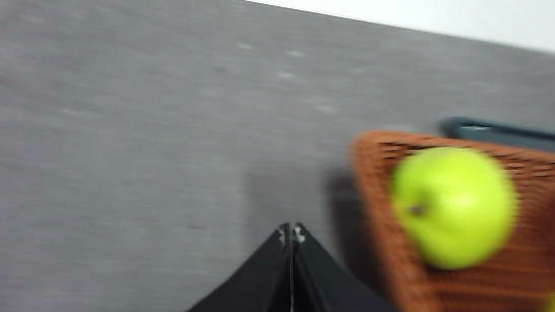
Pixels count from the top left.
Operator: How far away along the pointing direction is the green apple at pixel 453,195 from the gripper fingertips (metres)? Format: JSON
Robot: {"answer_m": 0.110}
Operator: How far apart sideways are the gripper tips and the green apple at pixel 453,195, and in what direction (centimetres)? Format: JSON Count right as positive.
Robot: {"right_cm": 8.8}
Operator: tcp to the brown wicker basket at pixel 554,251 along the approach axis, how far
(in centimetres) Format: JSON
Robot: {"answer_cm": 17.4}
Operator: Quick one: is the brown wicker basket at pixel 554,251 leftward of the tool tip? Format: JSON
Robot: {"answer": false}
